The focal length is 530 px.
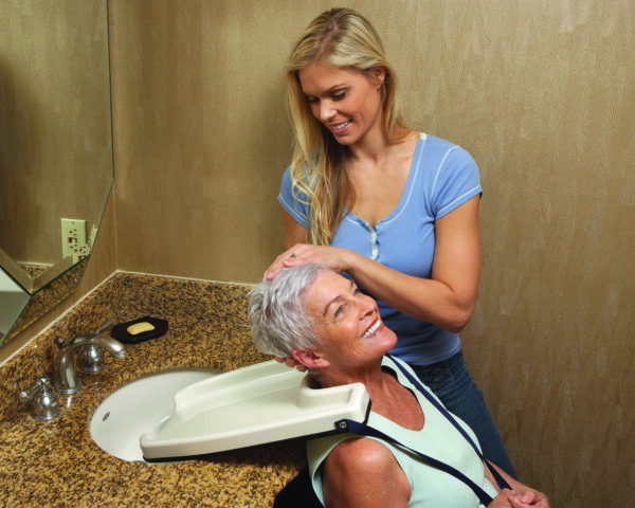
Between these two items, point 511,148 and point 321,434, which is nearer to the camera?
point 321,434

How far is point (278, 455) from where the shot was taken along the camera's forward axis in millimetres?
1250

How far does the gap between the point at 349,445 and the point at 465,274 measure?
1.90 ft

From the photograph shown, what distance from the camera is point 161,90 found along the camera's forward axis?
1774mm

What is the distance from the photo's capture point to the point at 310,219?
5.28 ft

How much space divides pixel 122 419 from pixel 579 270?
1.54 m

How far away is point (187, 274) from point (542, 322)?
1.28 metres

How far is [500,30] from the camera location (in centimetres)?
158

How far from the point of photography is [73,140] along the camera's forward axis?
1.53 meters

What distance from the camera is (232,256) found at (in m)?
1.92

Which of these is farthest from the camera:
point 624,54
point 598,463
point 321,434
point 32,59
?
point 598,463

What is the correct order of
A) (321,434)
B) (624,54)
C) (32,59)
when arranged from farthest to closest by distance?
(624,54), (32,59), (321,434)

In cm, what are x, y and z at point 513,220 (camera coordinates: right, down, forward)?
(65, -11, 174)

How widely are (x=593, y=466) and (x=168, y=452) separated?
158 cm

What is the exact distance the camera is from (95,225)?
1703 mm

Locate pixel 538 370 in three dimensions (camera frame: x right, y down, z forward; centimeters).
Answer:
(79, 42, 188)

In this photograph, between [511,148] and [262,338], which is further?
[511,148]

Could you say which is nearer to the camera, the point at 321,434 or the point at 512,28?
the point at 321,434

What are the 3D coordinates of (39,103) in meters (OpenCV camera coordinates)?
(-0.71, -0.38, 1.34)

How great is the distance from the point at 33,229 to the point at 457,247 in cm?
109

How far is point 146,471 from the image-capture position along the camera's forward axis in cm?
118

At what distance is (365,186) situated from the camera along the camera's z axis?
5.16 ft

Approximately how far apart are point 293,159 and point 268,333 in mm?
609
